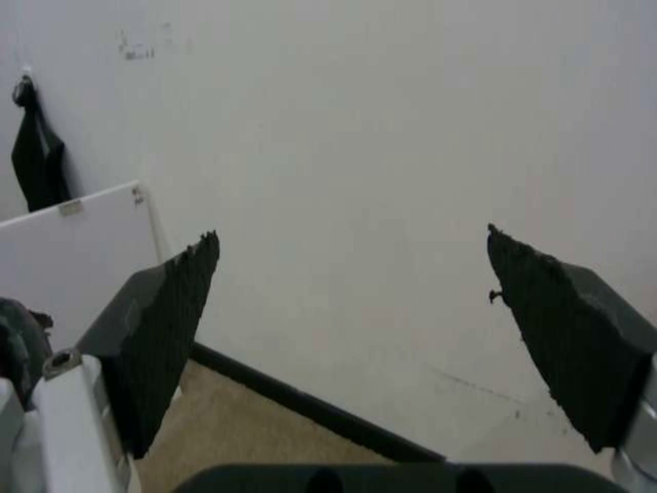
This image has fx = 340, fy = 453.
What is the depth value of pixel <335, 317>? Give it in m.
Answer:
0.711 meters.
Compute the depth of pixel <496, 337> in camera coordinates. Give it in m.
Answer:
0.560 meters.
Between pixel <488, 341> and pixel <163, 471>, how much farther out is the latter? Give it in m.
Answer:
0.160 meters.
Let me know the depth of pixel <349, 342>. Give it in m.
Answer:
0.712 meters.
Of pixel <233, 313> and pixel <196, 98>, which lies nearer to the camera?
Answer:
Pixel <196, 98>.
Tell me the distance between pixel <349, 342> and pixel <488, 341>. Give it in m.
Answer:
0.273 meters.
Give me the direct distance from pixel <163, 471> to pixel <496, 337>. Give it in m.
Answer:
0.720 meters.
